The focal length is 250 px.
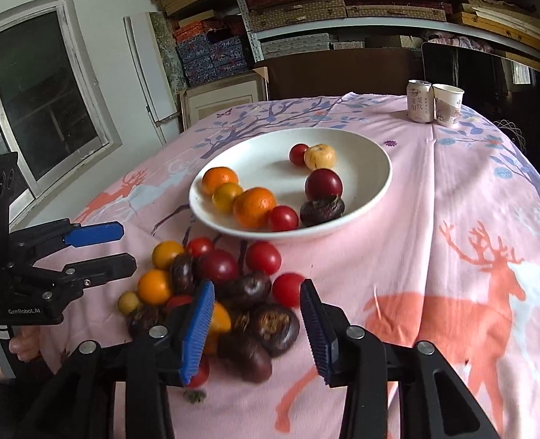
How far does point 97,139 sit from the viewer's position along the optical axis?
45.91 inches

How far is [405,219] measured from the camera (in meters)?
0.231

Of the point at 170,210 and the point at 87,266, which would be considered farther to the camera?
the point at 170,210

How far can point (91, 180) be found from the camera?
1083mm

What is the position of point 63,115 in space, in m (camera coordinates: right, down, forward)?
(-1.182, -0.613, 0.947)

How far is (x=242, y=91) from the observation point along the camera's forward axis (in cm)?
131.4

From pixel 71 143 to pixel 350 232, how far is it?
5.031ft

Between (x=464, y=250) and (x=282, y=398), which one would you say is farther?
(x=464, y=250)

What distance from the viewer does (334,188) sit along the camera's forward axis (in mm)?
247

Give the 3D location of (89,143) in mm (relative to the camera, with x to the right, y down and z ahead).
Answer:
(-1064, -461, 1119)

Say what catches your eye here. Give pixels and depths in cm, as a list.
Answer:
- paper cup [448, 104]: 36.4 cm
- dark fruits [276, 325]: 15.7 cm
- can [420, 101]: 40.5 cm

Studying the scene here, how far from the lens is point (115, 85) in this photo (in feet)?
3.620

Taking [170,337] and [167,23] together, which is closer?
[170,337]

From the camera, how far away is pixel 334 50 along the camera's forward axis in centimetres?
102.9

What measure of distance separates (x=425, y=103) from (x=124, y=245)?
0.613 metres

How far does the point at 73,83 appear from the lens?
0.923 metres

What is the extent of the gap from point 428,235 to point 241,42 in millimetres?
1561

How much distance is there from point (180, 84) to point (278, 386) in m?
1.885
